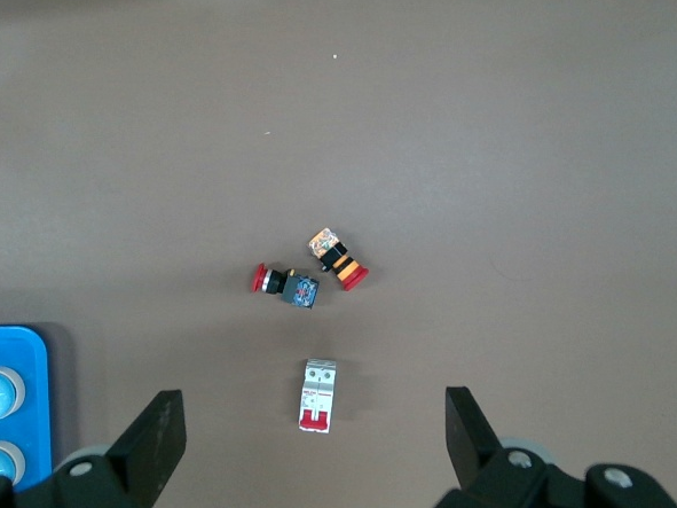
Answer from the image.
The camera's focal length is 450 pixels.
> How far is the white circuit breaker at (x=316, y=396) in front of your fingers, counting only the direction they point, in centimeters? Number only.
32.3
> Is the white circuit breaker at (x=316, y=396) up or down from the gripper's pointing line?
down
